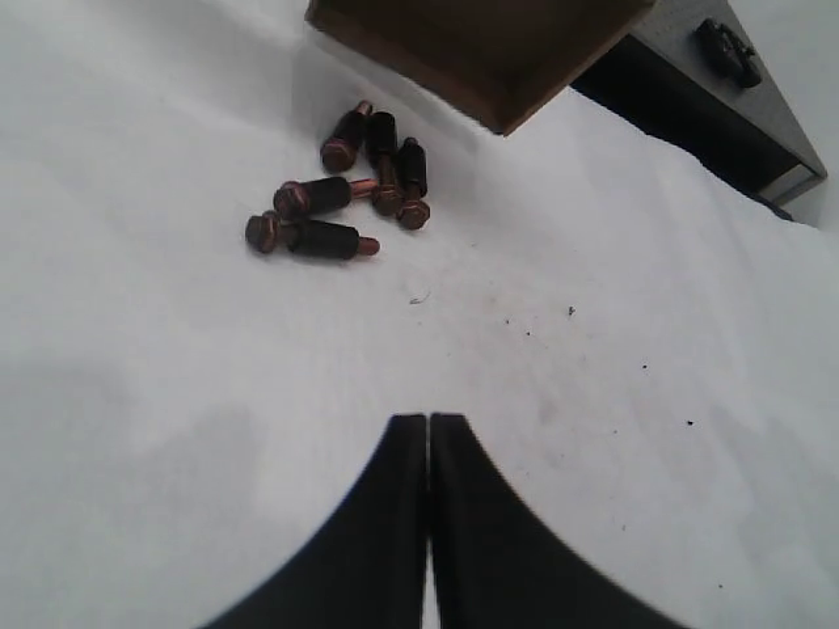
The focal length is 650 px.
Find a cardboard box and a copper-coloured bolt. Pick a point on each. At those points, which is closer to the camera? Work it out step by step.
Cardboard box: pixel (496, 58), depth ≈ 42.7 cm
Copper-coloured bolt: pixel (298, 202), depth ≈ 31.3 cm
Compare the depths: 31.3 < 42.7
Closer to the camera: copper-coloured bolt
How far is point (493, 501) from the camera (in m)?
0.09
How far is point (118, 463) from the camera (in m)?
0.22
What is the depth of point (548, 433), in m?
0.37
